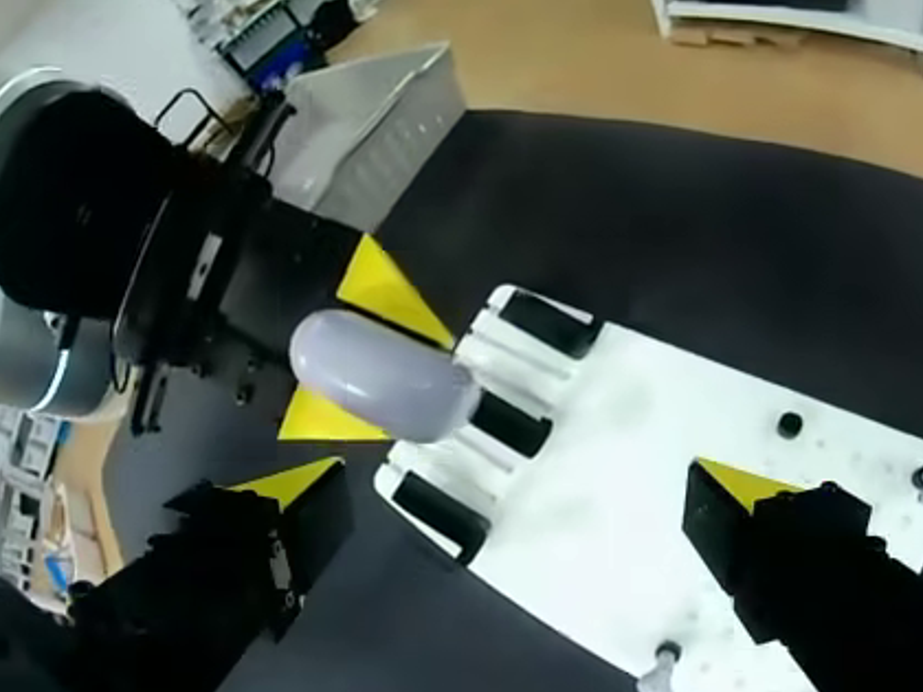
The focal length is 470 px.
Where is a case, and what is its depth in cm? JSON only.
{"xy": [383, 376], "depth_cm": 10.9}
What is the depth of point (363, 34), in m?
3.339
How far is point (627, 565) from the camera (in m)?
0.195
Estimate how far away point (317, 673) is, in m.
0.213
